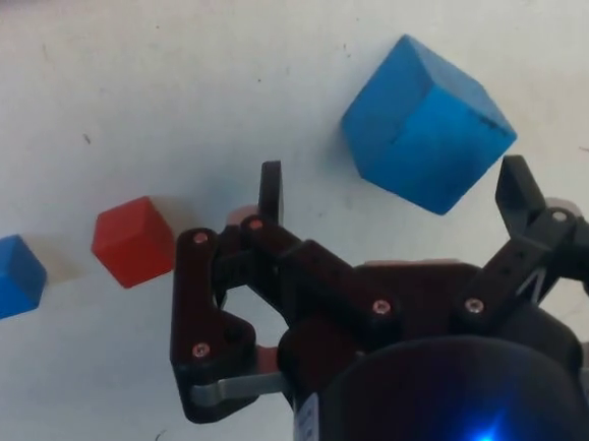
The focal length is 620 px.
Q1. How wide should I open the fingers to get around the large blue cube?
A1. 7 cm

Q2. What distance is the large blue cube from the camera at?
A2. 24 cm

